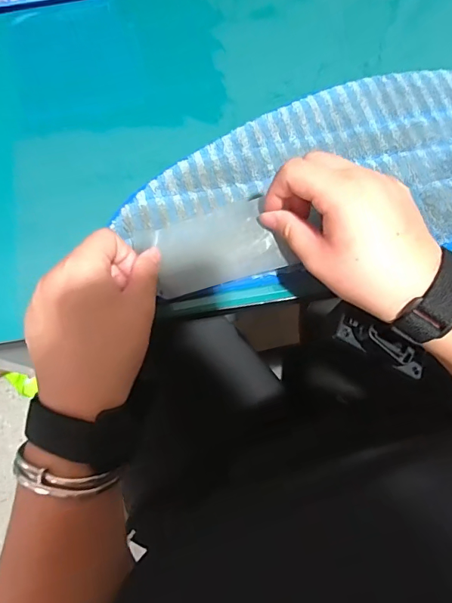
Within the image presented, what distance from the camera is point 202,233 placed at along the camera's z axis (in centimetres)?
30.4

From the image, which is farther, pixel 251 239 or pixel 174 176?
pixel 174 176

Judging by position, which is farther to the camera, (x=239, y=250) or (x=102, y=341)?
(x=239, y=250)

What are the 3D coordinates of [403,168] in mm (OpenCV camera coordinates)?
(143, -108, 339)

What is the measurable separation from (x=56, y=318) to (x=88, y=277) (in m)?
0.03

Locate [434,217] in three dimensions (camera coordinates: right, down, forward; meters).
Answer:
(0.162, -0.065, 0.325)

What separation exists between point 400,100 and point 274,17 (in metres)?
0.48

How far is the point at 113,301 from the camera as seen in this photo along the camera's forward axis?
251 millimetres

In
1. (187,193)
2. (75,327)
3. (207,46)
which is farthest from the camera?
(207,46)

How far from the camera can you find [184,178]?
0.34 meters

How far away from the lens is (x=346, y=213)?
0.23 metres

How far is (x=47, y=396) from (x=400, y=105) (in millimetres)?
352

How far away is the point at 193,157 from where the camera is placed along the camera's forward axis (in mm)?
346

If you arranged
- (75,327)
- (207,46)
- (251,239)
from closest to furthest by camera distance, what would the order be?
1. (75,327)
2. (251,239)
3. (207,46)

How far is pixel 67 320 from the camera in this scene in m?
0.24

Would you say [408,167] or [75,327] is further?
[408,167]

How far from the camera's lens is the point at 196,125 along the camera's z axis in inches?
25.29

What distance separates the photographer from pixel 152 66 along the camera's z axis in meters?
0.58

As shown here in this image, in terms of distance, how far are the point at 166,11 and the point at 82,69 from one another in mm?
142

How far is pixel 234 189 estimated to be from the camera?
335 millimetres

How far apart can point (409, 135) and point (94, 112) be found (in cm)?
41.2

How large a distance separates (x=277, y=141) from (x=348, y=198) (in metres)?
0.14

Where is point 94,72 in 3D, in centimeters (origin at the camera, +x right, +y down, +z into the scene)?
(-17.0, -29.7, 54.7)
